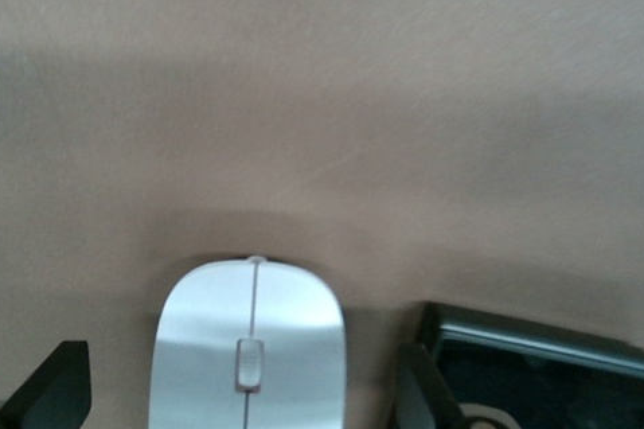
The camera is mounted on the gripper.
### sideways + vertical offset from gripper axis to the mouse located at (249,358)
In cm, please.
0.3 cm to the right and 1.3 cm up.

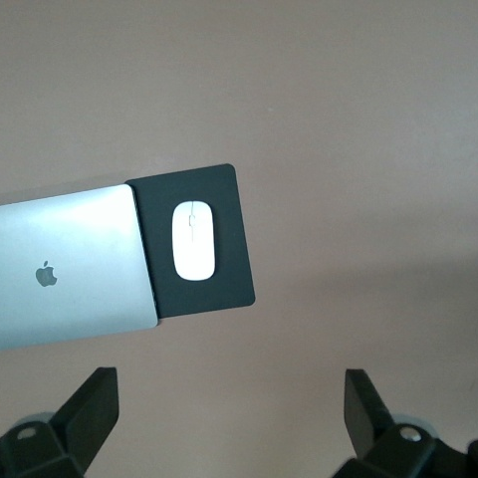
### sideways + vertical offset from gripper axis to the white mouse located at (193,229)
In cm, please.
7.6 cm to the left and 4.8 cm up.

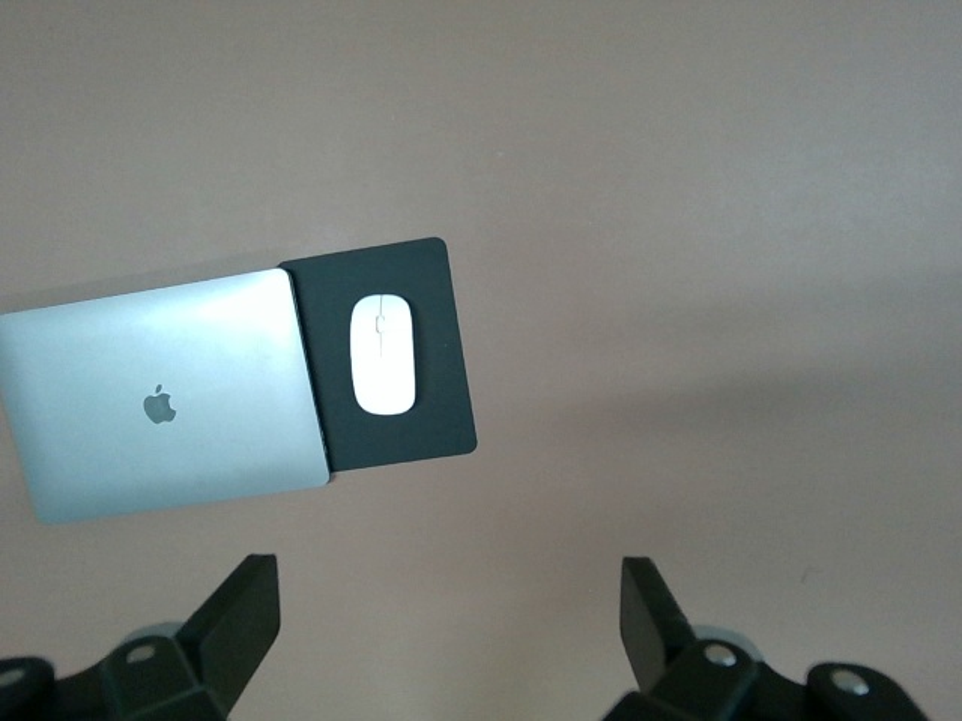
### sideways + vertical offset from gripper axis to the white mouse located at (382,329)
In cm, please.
8.5 cm to the left and 6.4 cm up.

